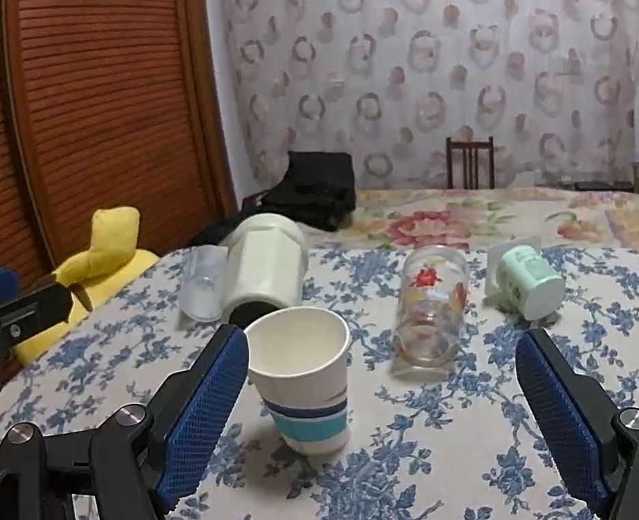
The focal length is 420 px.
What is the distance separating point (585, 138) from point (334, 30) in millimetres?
1410

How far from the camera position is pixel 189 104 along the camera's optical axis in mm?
1328

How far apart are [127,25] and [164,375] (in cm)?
108.7

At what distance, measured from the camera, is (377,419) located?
11.24 inches

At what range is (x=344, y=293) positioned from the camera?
451 mm

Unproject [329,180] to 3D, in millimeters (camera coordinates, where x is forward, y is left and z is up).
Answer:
(1367, -31, 262)

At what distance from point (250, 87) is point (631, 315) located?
2.288 meters

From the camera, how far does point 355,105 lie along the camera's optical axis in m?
2.094

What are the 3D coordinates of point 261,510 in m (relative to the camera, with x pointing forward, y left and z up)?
(0.228, 0.041, -0.156)

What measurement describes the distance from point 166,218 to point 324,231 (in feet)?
1.662

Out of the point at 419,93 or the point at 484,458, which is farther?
the point at 419,93

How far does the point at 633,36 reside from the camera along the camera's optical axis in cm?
140.0

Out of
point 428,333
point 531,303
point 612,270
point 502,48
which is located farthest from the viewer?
point 502,48

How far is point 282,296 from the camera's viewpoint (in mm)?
355

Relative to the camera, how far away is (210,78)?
2051 mm

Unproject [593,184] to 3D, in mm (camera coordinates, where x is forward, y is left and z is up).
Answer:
(1754, -1360, 356)

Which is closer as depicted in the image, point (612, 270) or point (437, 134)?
point (612, 270)

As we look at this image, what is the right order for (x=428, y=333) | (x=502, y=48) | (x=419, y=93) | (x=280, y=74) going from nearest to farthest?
1. (x=428, y=333)
2. (x=502, y=48)
3. (x=419, y=93)
4. (x=280, y=74)

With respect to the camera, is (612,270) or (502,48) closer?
(612,270)

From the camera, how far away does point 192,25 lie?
1.256 metres

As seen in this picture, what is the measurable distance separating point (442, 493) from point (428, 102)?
6.686 feet

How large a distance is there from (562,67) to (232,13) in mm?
1812

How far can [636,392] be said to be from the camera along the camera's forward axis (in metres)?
0.234
